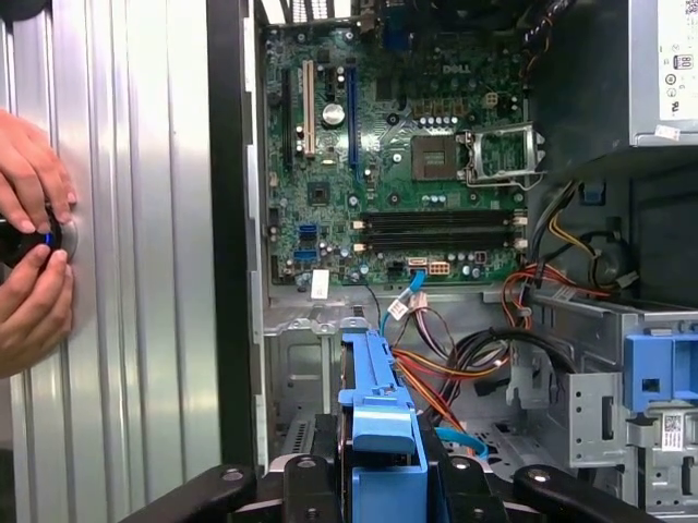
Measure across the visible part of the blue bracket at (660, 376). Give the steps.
True size ≈ 4.0 cm
Endpoints: (660, 336), (660, 400)
Size in the image = 400 − 336 = 64 px
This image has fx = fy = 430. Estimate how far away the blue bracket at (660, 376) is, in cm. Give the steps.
Depth = focal length × true size ÷ size in the image = 430 × 4.0 ÷ 64 = 26.9 cm
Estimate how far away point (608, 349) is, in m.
0.28
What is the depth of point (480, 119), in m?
0.41
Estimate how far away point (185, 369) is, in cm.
43.5
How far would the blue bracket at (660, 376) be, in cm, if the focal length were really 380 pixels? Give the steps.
Depth = focal length × true size ÷ size in the image = 380 × 4.0 ÷ 64 = 23.8 cm
